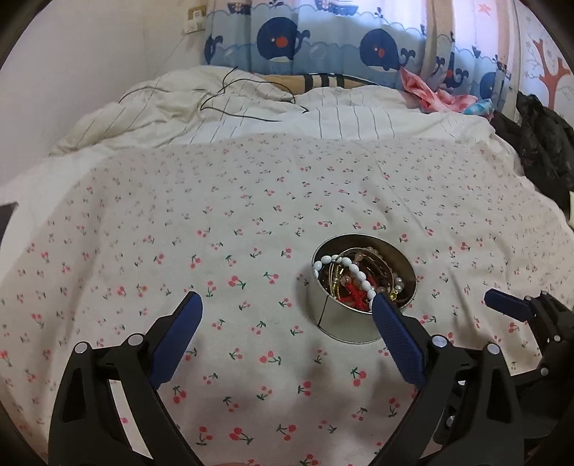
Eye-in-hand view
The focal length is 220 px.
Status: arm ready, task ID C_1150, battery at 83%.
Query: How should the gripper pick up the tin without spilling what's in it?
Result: Grip its sides gently and keep it upright.
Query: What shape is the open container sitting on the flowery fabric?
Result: It is a short, round cylinder with an open top.
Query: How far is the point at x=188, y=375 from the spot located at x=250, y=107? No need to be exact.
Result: distance from the point at x=188, y=375 to the spot located at x=250, y=107 is roughly 74 centimeters
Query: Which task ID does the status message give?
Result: Task ID C_1150
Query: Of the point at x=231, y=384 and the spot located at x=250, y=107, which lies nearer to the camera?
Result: Between the point at x=231, y=384 and the spot located at x=250, y=107, the one more in the foreground is the point at x=231, y=384.
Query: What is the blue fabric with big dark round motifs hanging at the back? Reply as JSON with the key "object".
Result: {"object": "curtain"}
